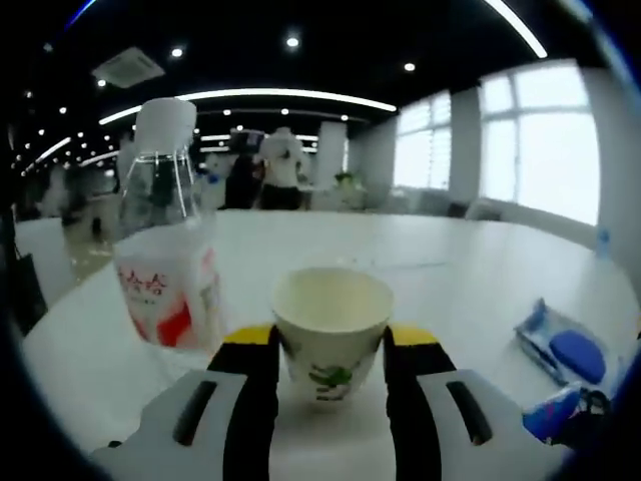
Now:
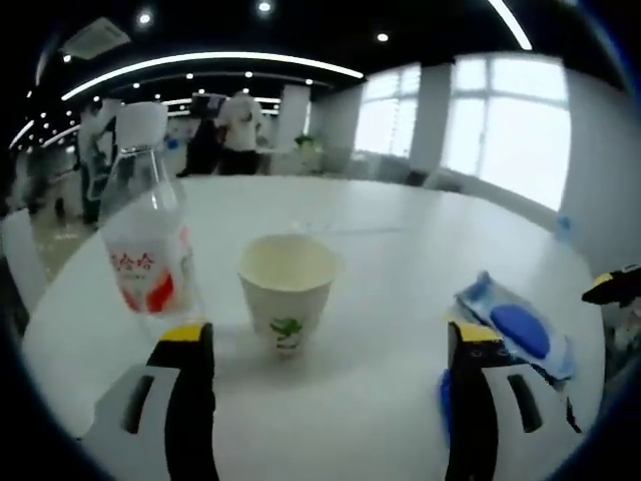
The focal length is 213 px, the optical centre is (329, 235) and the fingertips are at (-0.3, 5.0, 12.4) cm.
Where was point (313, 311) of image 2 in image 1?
[365, 355]
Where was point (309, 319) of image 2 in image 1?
[360, 365]
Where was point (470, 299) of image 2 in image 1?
[529, 330]
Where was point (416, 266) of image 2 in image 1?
[467, 299]
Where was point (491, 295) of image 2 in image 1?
[547, 323]
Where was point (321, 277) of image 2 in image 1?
[373, 314]
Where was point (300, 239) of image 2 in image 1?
[346, 271]
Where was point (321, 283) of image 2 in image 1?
[374, 321]
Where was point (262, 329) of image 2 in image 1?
[299, 378]
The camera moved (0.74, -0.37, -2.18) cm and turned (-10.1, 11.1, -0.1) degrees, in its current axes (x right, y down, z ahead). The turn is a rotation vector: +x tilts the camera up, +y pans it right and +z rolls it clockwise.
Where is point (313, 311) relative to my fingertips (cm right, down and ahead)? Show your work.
Same point in image 1: (365, 355)
Lens distortion: too large to triangulate
Depth: about 13.0 cm
Right of the camera: about -1.0 cm
Down from the camera: about 4.8 cm
Offset = (right, down, depth) - fingertips = (-1.0, 4.8, 13.0) - (-0.3, 5.0, 12.4) = (-0.7, -0.2, 0.6) cm
Between the fingers? maybe
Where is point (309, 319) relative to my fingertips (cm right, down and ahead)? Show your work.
Same point in image 1: (360, 365)
Lens distortion: too large to triangulate
Depth: about 13.2 cm
Right of the camera: about -1.3 cm
Down from the camera: about 5.5 cm
Offset = (right, down, depth) - fingertips = (-1.3, 5.5, 13.2) - (-0.3, 5.0, 12.4) = (-1.0, 0.5, 0.8) cm
Between the fingers? maybe
